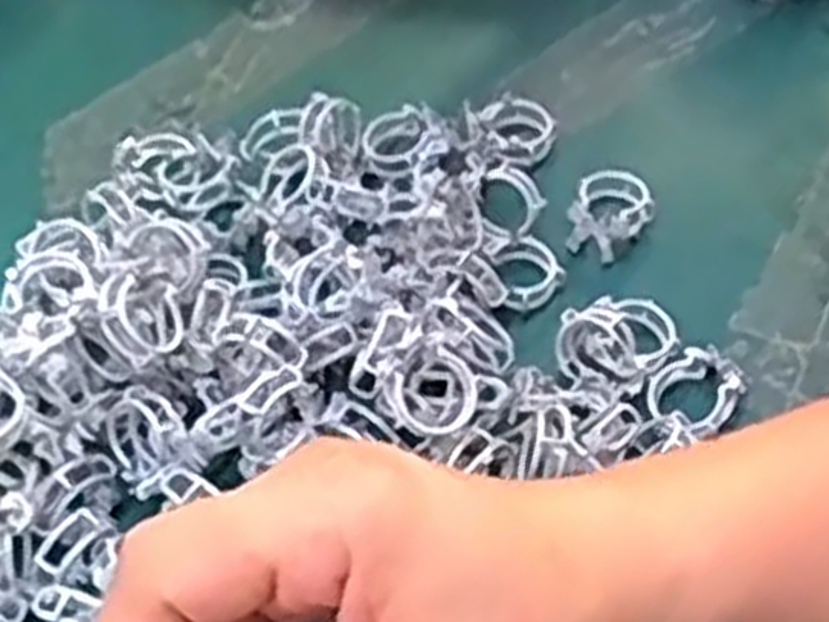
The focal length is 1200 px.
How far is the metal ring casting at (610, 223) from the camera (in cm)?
40.9
